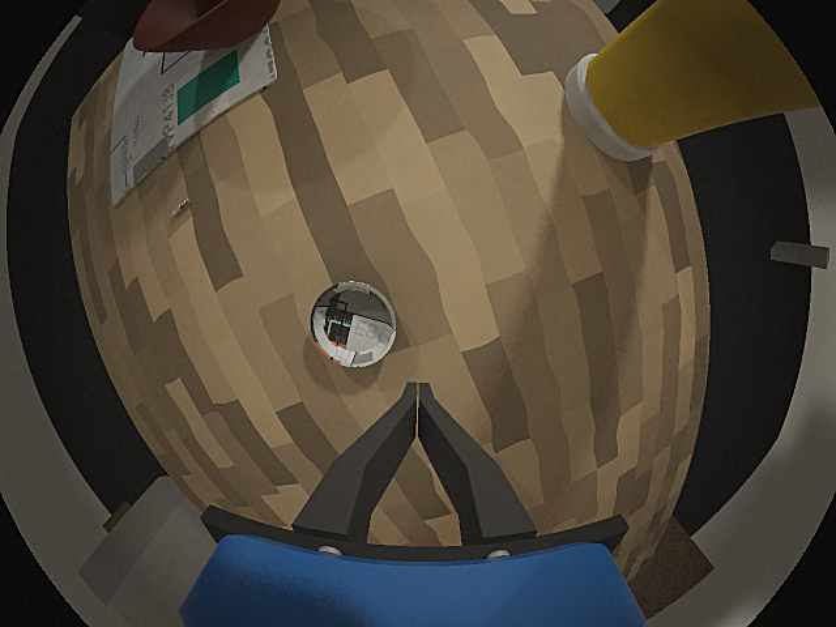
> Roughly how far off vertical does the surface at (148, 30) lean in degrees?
21
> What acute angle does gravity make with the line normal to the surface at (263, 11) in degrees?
57
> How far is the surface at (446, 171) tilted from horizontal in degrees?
0
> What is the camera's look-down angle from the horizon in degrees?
78
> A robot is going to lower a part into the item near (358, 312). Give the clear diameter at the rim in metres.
0.049
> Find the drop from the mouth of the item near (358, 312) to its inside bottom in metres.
0.010
